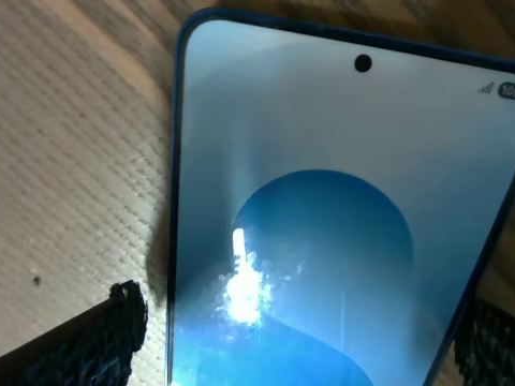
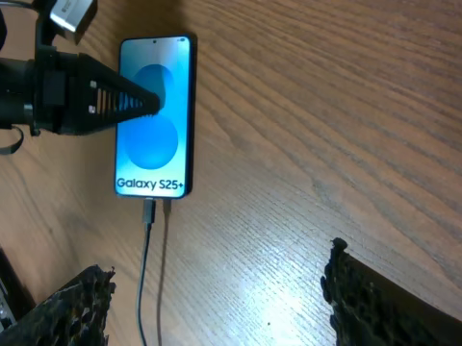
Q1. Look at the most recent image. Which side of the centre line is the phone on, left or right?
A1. left

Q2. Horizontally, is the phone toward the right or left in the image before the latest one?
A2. right

